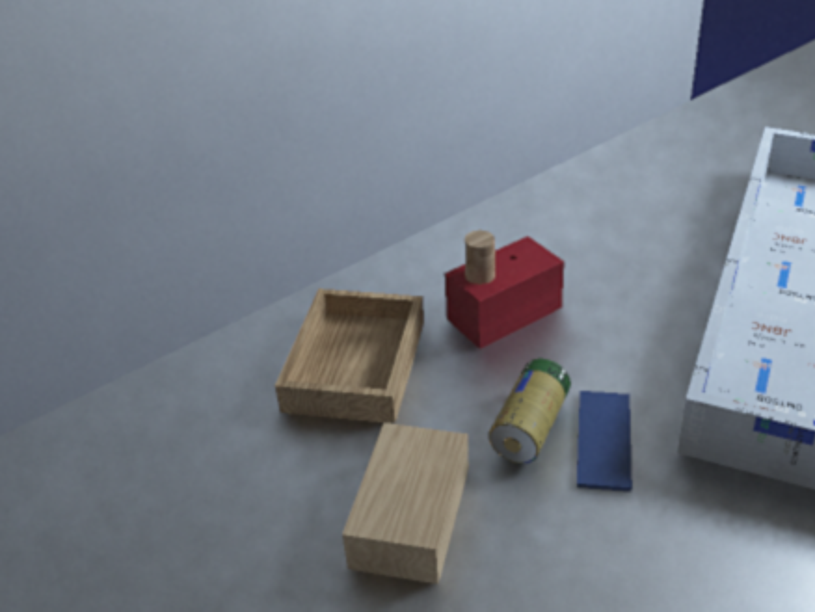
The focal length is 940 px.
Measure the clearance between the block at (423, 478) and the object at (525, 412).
Approx. 1.3 cm.
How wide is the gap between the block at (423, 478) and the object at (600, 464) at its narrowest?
Approx. 5.2 cm.
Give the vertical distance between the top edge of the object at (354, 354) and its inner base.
Approx. 1.5 cm.
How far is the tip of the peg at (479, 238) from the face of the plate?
Approx. 2.5 cm.
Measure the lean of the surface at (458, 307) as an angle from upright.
Approx. 0 deg.
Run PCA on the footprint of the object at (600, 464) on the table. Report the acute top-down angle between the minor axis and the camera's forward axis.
Approx. 80 deg.
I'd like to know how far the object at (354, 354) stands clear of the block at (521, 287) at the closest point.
Approx. 1.3 cm.
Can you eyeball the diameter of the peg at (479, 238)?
Approx. 1.6 cm.
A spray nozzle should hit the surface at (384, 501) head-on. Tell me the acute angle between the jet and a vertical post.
Approx. 0 deg.
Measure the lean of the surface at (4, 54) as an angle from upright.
Approx. 0 deg.
